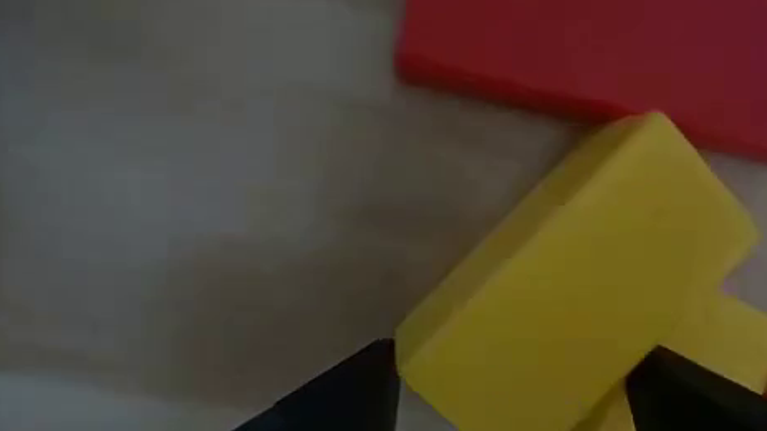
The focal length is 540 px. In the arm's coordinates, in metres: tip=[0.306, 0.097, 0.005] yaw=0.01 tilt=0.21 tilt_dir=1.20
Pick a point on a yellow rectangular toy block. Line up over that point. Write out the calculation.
Yellow rectangular toy block: at (574, 305)
Spot straight below the gripper: (514, 358)
Offset right in the image: about 0.006 m
Offset up in the image: about 0.016 m
Image right, in the arm's axes = (cos(yaw), sin(yaw)) = (cos(0.01), sin(0.01)) = (1.000, 0.010)
Image up, in the arm's axes = (-sin(yaw), cos(yaw)) = (-0.010, 1.000)
Move = offset right * image right + offset up * image up = 0.006 * (1.000, 0.010) + 0.016 * (-0.010, 1.000) = (0.006, 0.016) m
Target = tip + move = (0.306, 0.097) + (0.006, 0.016) = (0.312, 0.113) m
Length of the move = sqrt(0.006^2 + 0.016^2) = 0.017 m
Lined up before the move (within 0.02 m)? 0.017 < 0.02, so yes
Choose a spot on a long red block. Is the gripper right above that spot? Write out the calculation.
Long red block: at (633, 42)
Spot straight below the gripper: (514, 358)
Offset right in the image: about 0.021 m
Offset up in the image: about 0.061 m
Image right, in the arm's axes = (cos(yaw), sin(yaw)) = (cos(0.01), sin(0.01)) = (1.000, 0.010)
Image up, in the arm's axes = (-sin(yaw), cos(yaw)) = (-0.010, 1.000)
Move = offset right * image right + offset up * image up = 0.021 * (1.000, 0.010) + 0.061 * (-0.010, 1.000) = (0.020, 0.061) m
Target = tip + move = (0.306, 0.097) + (0.020, 0.061) = (0.326, 0.158) m
Length of the move = sqrt(0.020^2 + 0.061^2) = 0.064 m
Lined up (within 0.02 m)? 0.064 >= 0.02, so no
